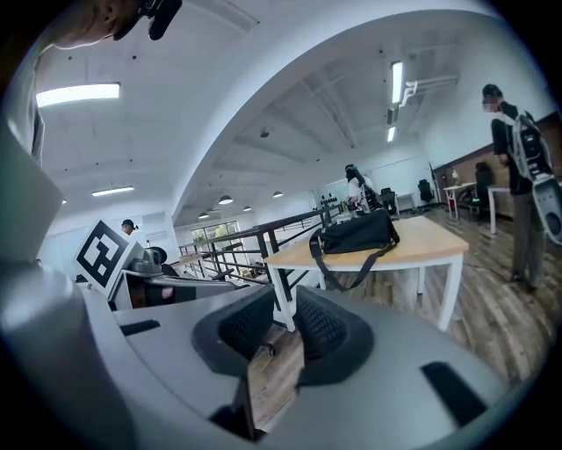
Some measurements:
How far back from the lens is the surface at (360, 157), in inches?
The depth is 209.2 inches.

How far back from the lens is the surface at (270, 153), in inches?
The depth is 192.3 inches.

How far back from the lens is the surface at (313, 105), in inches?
The depth is 109.0 inches.

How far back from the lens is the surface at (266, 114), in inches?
The depth is 112.9 inches.

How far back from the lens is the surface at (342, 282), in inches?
The depth is 61.8 inches.

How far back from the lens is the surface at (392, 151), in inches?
The depth is 168.9 inches.

